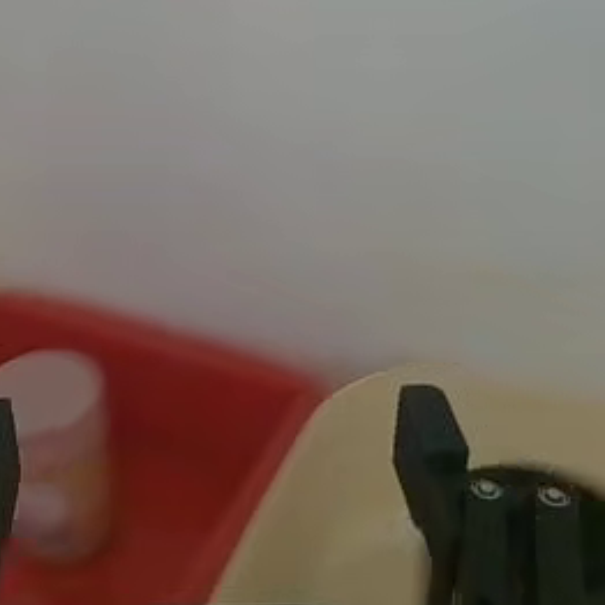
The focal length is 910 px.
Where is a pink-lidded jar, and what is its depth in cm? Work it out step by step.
Location: (56, 386)
Edge pixels: (33, 352), (83, 558)
Size in the image = sqrt((83 - 33)**2 + (558 - 352)**2) = 212 px
True size ~ 8.9 cm
Depth = focal length * true size / size in the image = 910 * 8.9 / 212 = 38.2 cm
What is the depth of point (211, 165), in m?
0.39
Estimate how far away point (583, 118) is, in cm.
30.9
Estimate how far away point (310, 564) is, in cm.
35.9
